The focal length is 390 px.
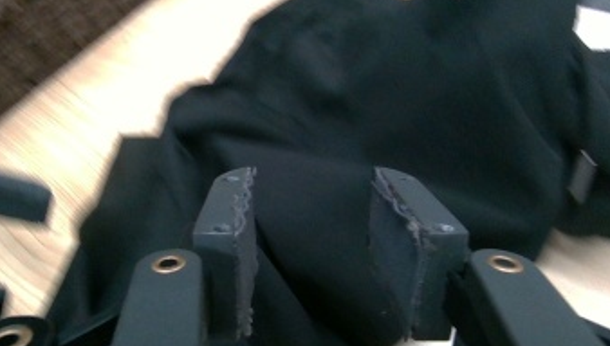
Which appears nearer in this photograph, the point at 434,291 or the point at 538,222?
the point at 434,291

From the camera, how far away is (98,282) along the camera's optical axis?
216mm

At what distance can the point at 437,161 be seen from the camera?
0.226m

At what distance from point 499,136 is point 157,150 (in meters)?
0.204

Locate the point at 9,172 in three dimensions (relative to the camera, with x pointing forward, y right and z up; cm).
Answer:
(28.5, -22.6, 0.1)

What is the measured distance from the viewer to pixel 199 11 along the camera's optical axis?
353 mm

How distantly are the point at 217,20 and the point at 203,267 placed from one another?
316mm

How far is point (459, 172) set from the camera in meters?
0.222

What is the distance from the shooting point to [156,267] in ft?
0.221

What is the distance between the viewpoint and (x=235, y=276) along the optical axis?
0.072 meters

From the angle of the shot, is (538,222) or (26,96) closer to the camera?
(538,222)

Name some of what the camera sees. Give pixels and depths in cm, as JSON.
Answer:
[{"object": "basket", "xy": [6, 24], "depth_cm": 28.4}, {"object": "garment", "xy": [405, 123], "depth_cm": 23.3}]

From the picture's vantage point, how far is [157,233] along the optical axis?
0.745ft

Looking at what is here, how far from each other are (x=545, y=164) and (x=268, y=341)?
0.165 meters

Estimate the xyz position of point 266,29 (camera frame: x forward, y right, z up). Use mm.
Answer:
(303, -30, 111)

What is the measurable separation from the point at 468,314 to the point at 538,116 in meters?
0.188

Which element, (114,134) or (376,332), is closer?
(376,332)

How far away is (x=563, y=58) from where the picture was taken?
0.219 metres
